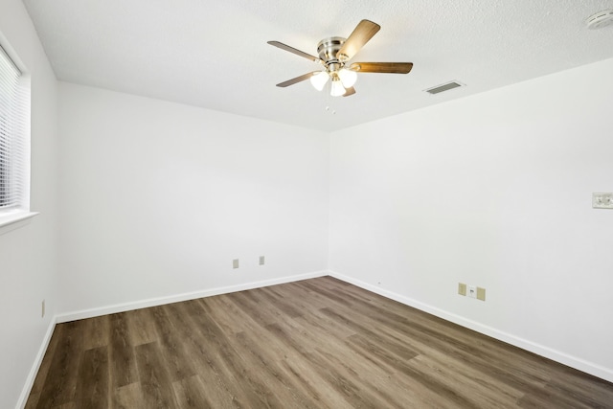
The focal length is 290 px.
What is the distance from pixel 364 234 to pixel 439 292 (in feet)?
4.00

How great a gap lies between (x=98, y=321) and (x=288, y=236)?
238 cm

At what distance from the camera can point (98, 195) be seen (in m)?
2.94

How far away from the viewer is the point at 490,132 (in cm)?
271

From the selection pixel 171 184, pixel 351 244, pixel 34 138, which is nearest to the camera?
pixel 34 138

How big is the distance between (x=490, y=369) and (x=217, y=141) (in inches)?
139

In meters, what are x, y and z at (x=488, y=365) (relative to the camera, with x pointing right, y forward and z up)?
(1.40, 2.21, -1.24)

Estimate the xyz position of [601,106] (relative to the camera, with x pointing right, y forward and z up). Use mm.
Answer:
(2171, 2117, 720)

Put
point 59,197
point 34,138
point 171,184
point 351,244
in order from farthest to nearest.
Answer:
point 351,244 > point 171,184 > point 59,197 > point 34,138

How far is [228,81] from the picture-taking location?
264 cm

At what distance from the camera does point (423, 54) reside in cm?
208

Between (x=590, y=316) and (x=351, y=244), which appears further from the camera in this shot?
(x=351, y=244)

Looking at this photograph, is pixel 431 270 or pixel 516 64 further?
pixel 431 270

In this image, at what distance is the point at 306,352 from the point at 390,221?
6.38 ft

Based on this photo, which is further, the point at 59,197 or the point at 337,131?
the point at 337,131

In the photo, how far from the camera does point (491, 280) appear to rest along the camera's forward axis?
106 inches

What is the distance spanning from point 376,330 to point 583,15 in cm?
268

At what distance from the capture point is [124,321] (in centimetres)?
284

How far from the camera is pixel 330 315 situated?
10.1ft

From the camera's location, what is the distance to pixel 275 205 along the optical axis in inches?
161

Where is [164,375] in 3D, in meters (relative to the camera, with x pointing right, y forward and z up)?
(-1.00, 2.02, -1.21)

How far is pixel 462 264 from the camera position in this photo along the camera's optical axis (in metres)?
2.91

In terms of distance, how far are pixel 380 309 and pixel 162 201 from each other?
277 centimetres
